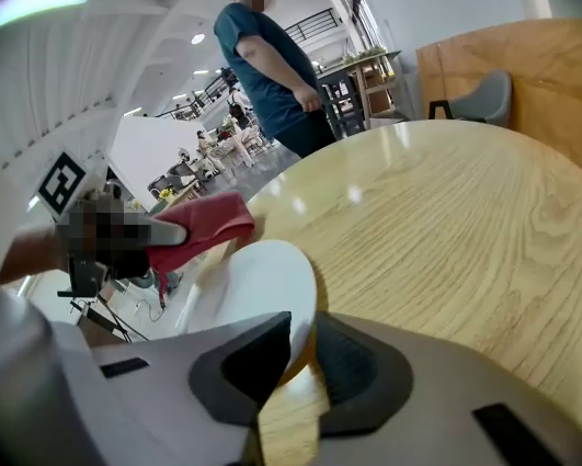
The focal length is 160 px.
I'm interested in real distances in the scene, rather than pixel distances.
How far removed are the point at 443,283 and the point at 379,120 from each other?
2502mm

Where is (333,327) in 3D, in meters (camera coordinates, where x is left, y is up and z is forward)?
(-0.023, -0.053, 0.082)

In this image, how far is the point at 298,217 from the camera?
0.714 feet

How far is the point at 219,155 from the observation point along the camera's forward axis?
291.9cm

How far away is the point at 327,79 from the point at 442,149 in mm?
2140

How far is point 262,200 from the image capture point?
31.3cm

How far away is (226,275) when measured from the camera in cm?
17.7

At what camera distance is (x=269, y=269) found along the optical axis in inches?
6.11

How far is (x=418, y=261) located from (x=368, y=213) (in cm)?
7.3

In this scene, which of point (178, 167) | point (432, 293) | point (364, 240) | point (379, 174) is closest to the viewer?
point (432, 293)

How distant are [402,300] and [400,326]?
0.058ft

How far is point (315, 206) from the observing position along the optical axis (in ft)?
0.71

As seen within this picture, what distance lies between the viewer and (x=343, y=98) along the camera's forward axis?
1577 mm

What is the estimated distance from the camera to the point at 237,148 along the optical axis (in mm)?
2851

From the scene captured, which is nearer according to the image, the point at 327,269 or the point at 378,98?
the point at 327,269

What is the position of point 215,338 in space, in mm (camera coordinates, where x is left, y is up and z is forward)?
(35, -48, 64)

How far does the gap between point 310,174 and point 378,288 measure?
0.23m

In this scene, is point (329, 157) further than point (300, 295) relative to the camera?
Yes

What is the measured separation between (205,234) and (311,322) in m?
0.17

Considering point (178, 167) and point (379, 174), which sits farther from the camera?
point (178, 167)

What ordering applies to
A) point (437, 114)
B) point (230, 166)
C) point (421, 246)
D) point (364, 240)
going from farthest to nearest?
1. point (230, 166)
2. point (437, 114)
3. point (364, 240)
4. point (421, 246)

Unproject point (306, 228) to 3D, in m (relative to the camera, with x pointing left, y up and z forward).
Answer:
(-0.018, 0.005, 0.195)

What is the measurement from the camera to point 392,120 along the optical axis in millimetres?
1567
